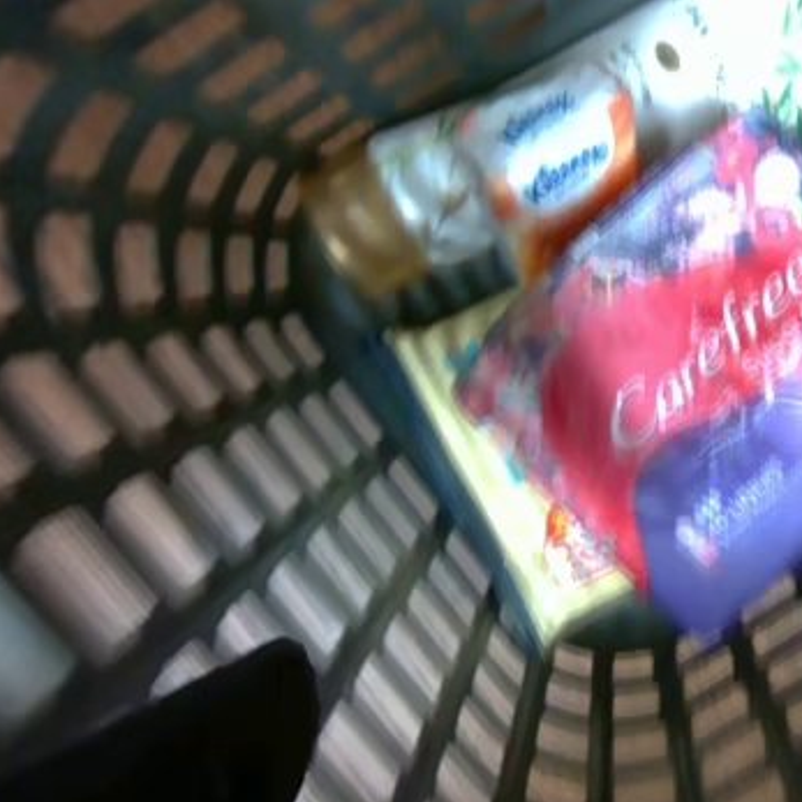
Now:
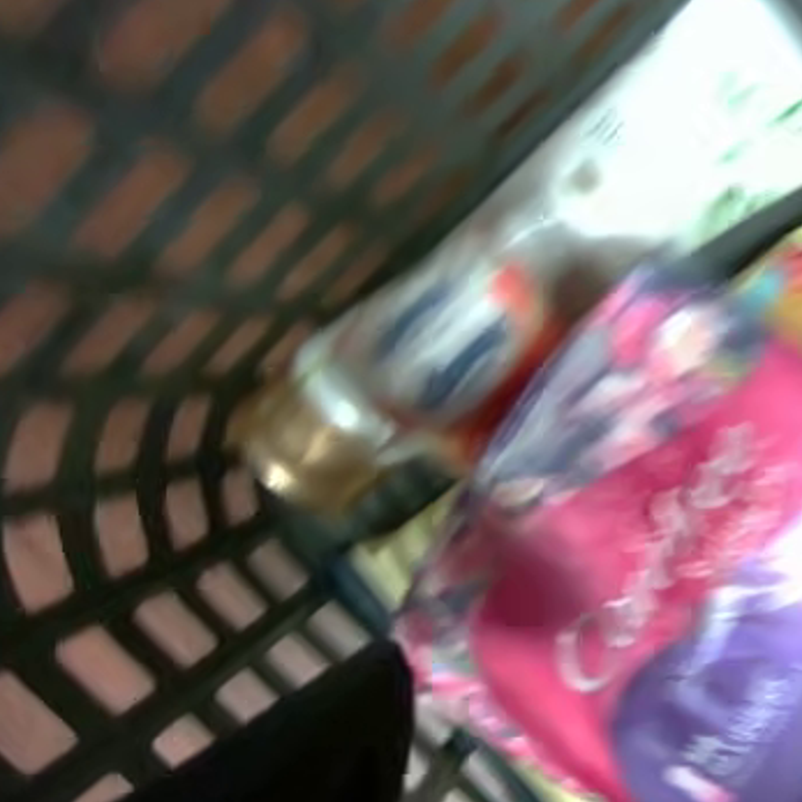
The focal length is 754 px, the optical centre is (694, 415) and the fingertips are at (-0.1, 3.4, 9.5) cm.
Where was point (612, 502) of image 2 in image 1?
[685, 295]
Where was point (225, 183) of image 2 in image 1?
out of view
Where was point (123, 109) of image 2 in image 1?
out of view
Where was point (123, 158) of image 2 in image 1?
out of view
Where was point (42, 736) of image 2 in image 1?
[83, 425]
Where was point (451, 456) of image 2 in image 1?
[521, 258]
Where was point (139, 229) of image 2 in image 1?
out of view
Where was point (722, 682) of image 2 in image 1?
[739, 461]
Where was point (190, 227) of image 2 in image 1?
out of view
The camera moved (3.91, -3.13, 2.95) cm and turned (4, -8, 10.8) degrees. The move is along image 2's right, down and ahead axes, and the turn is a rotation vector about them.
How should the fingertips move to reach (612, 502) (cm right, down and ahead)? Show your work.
In image 1: (685, 295)
Lens distortion: small
Corrected for the turn = (685, 295) rotated by (-4, 8, -10.8) degrees = (772, 342)
Disparity in x = 772 - 612 = 160 px
Pixels from centre = 772 - 694 = 78 px
Depth = (focal length × move right - pixels from centre × move ahead) / disparity = (754 × 3.91 - 78 × 2.95) / 160 = (2948.14 - 230.1) / 160 = 2718.04 / 160 = 17.0 cm
Right of the camera = (x - centre x) × depth / focal length = (612 - 694) × 17.0 / 754 = -1.8 cm
Down from the camera = (y - centre y) × depth / focal length = (502 - 415) × 17.0 / 754 = 2.0 cm
From the fingertips = (right, down, depth) - fingertips = (-1.8, 2.0, 17.0) - (-0.1, 3.4, 9.5) = (-1.7, -1.4, 7.5) cm
Is that point where the fingertips would close? no
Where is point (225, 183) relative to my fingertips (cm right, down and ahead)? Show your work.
In image 1: out of view, so can't triangulate
Estimated depth ≈ 16.4 cm
Right of the camera = (x - centre x) × depth / focal length = (225 - 694) × 16.4 / 754 = -10.2 cm
Down from the camera = (y - centre y) × depth / focal length = (183 - 415) × 16.4 / 754 = -5.0 cm
From the fingertips = (right, down, depth) - fingertips = (-10.2, -5.0, 16.4) - (-0.1, 3.4, 9.5) = (-10.1, -8.4, 6.9) cm
Is that point where the fingertips would close? no
